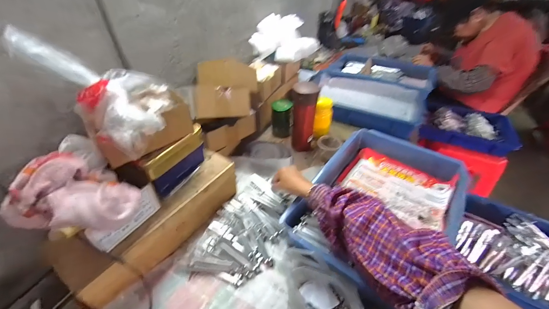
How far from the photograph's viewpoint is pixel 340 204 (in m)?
0.385

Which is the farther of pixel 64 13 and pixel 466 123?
pixel 466 123

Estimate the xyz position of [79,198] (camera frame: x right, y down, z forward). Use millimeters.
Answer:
(-270, 60, 320)

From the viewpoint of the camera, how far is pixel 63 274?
352 millimetres

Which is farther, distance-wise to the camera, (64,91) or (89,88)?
(64,91)

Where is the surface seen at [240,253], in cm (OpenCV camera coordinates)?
(-7.0, 20.2, 47.4)

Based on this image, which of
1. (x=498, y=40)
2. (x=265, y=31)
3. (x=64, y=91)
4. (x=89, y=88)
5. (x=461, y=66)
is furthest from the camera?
(x=461, y=66)

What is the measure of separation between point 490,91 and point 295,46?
3.290 feet

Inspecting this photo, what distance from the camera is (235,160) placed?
2.222 ft

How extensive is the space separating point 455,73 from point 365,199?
3.456 feet

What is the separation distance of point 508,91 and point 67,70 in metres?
1.537

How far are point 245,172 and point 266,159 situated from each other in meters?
0.075

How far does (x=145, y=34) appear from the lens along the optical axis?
47.5 cm

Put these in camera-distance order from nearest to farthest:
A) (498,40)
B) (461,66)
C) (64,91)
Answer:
(64,91) → (498,40) → (461,66)

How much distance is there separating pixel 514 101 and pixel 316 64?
956mm

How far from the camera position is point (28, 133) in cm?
36.0

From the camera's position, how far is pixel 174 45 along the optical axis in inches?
21.20

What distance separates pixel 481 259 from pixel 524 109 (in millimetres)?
1981

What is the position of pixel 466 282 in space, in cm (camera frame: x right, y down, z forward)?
(20.6, 13.7, 24.8)

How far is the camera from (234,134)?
0.638 metres

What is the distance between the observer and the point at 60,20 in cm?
36.8

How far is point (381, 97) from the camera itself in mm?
938

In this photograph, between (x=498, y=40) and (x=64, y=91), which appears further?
(x=498, y=40)
